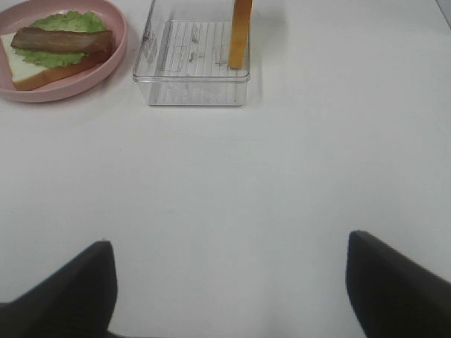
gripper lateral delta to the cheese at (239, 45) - 2.4 cm to the right
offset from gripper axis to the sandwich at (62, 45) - 19.2 cm to the left, 4.6 cm up
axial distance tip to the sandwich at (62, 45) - 38.7 cm
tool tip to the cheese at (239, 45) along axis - 37.0 cm
